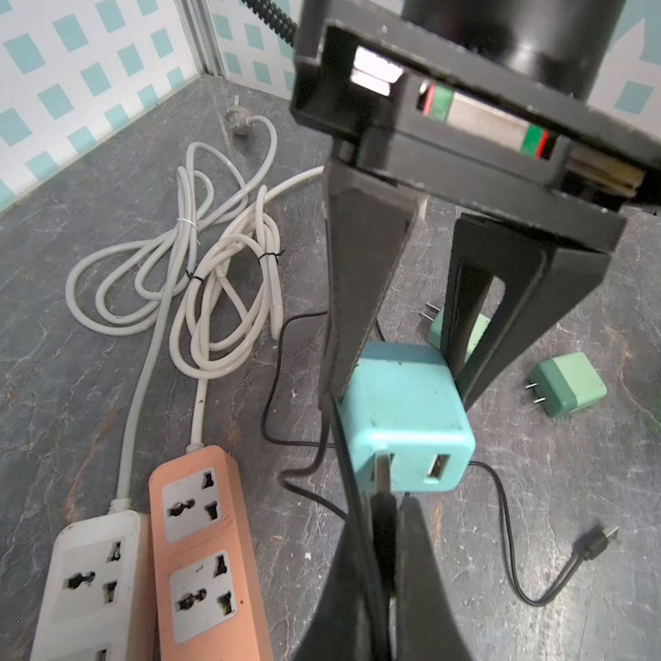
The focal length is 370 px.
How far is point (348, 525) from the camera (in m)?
0.083
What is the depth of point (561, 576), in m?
0.251
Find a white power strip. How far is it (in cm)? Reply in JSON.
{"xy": [98, 602], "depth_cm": 20.9}
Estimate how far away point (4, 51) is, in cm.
40.7
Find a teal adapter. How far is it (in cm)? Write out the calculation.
Location: (403, 414)
Endpoints: (343, 432), (462, 403)
Apparent size = sqrt((462 - 343)^2 + (432 - 403)^2) = 122 px
Actual size ≈ 4.0 cm
Depth = focal length * actual size / apparent size = 370 * 4.0 / 122 = 12.1 cm
